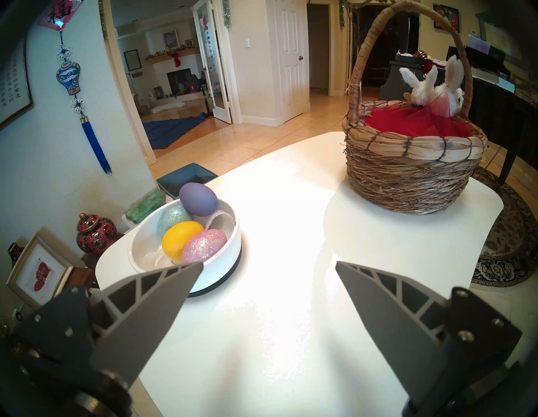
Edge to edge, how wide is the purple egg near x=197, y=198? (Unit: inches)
2.1 inches
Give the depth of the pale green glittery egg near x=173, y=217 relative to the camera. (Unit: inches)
10.2 inches
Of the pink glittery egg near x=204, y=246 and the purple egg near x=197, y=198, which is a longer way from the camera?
the purple egg
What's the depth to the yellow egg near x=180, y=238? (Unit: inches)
9.1 inches
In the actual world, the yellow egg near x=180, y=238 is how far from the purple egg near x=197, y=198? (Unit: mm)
53 millimeters
